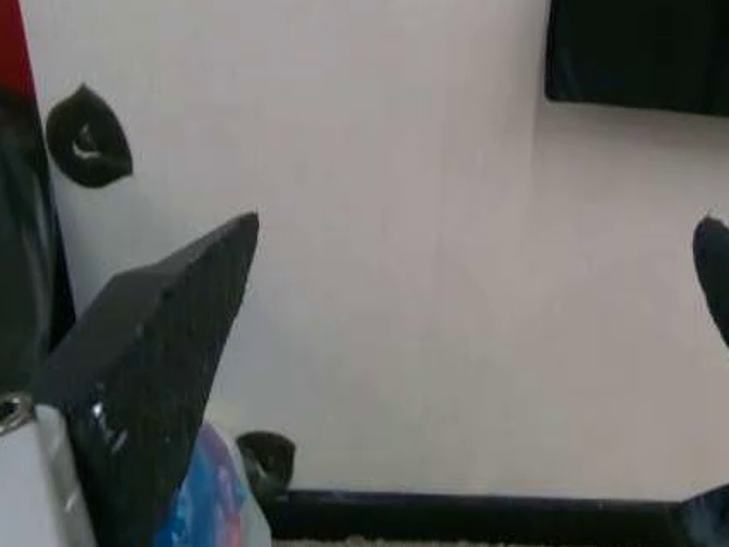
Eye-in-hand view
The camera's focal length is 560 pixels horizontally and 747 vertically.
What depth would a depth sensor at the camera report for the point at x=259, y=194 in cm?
50.6

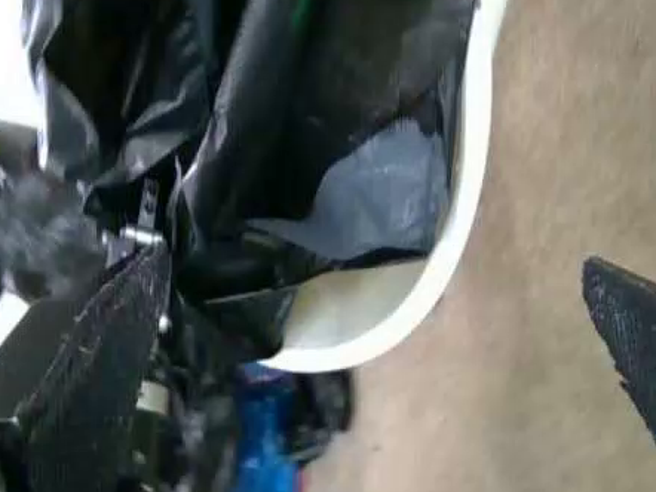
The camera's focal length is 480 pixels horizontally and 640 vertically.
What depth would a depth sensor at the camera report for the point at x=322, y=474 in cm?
77.4

